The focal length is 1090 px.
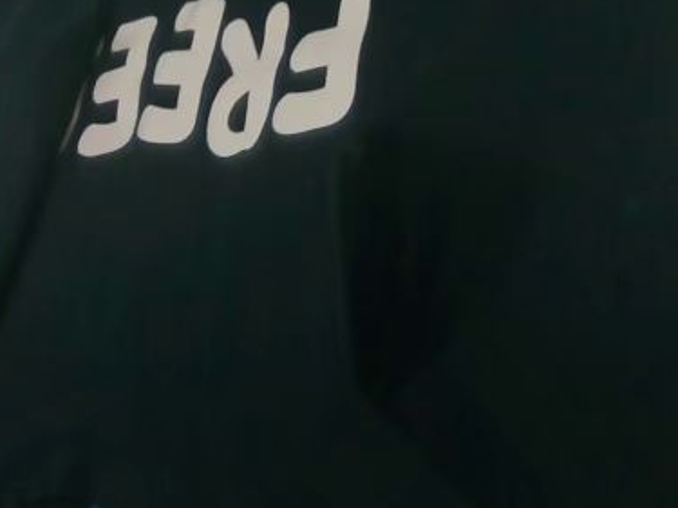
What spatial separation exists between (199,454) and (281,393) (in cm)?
3.7

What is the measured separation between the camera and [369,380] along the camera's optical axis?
0.292m

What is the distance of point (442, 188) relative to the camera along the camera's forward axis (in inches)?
11.55

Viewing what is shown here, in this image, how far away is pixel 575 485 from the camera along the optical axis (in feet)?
0.796

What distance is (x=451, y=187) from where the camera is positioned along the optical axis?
29.2 cm

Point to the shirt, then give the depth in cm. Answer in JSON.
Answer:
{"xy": [505, 338], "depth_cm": 26.7}

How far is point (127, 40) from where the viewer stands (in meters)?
0.436

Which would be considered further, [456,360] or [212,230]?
[212,230]

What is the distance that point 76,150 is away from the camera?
0.439m

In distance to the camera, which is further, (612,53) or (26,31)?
(26,31)

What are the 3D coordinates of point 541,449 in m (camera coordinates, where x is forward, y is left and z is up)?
(0.252, -0.047, -0.045)

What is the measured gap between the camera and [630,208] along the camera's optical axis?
251 mm

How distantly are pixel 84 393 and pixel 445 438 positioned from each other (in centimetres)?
16.1

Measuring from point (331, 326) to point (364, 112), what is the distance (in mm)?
65

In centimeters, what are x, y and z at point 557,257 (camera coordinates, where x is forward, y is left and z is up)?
(26.3, -5.3, -0.1)

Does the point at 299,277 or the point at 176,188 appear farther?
the point at 176,188

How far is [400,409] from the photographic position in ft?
0.925
